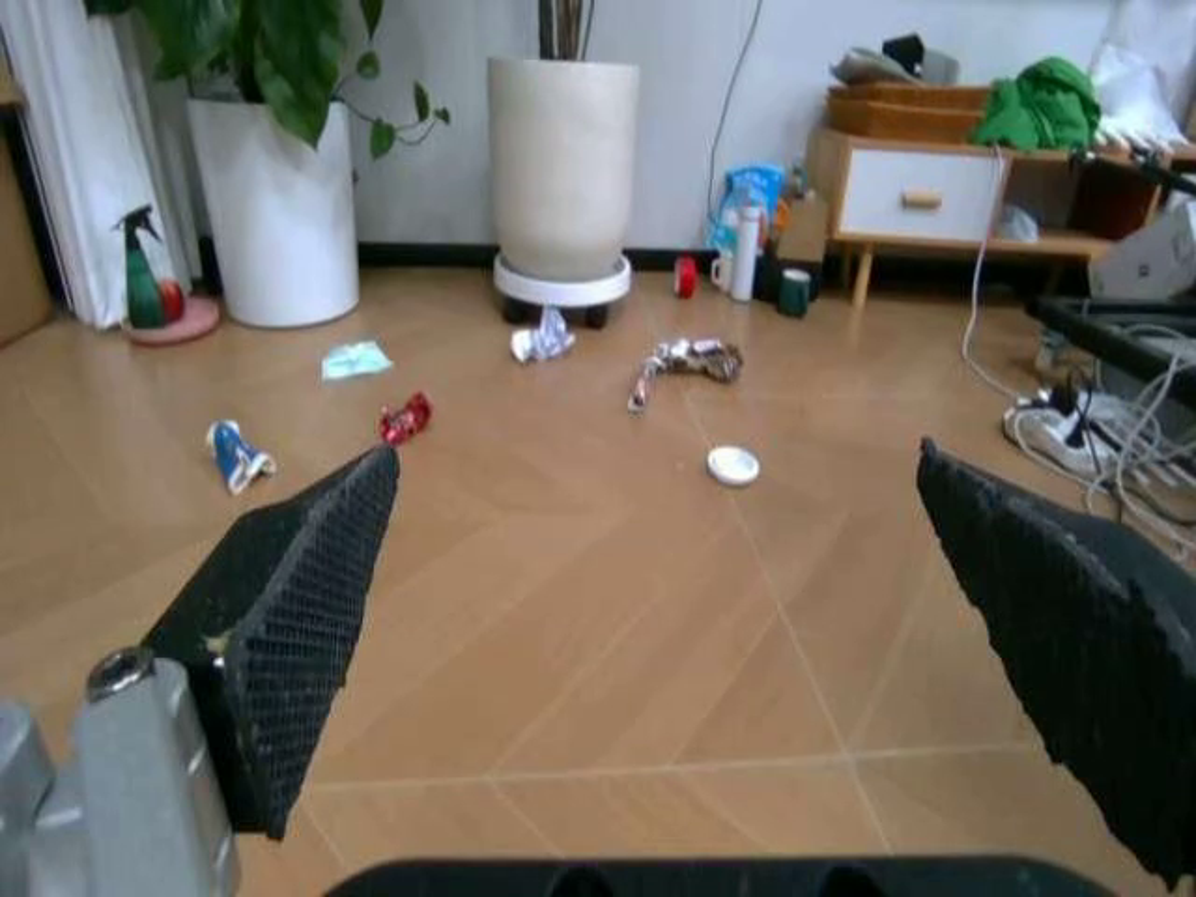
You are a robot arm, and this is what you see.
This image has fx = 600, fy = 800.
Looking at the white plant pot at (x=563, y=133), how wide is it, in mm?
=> 373
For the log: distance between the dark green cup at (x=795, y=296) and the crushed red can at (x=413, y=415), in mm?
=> 1186
